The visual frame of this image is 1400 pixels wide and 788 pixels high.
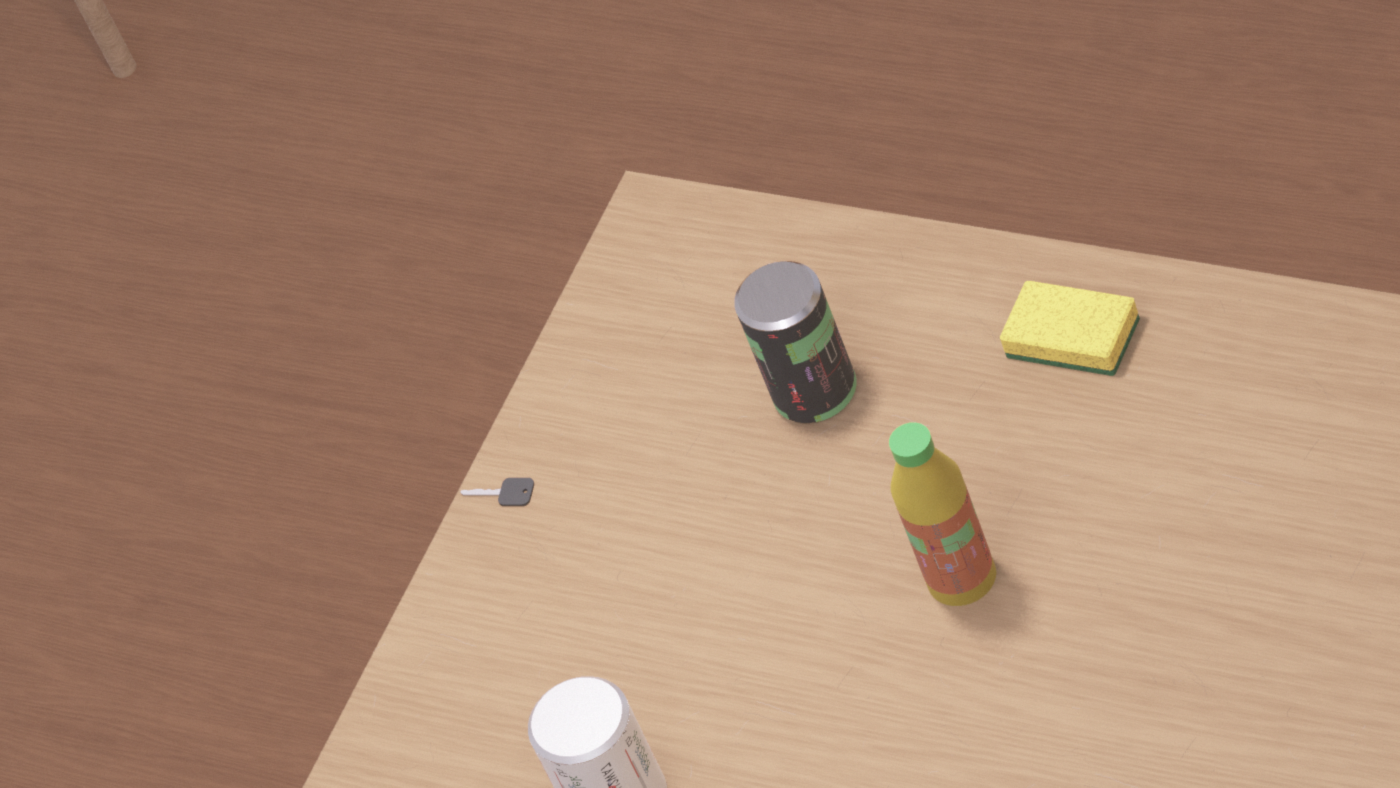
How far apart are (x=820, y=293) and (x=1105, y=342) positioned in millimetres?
216

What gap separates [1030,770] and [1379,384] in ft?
1.312

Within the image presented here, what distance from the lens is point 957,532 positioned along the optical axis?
3.357 meters

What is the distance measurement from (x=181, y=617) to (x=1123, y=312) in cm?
160.9

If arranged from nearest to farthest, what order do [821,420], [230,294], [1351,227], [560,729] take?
[560,729], [821,420], [1351,227], [230,294]

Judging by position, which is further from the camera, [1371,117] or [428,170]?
[428,170]

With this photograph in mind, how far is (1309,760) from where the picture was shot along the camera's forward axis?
3257 millimetres

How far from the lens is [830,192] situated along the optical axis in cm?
497.6

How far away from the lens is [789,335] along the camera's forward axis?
3476 millimetres

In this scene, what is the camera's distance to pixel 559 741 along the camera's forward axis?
3.299 m

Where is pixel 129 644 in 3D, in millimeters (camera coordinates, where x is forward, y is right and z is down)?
(4846, -586, 258)

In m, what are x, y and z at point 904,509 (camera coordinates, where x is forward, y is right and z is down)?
(3.339, 0.145, 0.082)

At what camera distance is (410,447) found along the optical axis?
4911 millimetres

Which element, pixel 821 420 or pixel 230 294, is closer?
pixel 821 420

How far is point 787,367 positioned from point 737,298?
0.210 feet

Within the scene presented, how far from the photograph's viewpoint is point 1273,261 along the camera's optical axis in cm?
475.9

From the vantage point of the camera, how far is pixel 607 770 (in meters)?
3.301
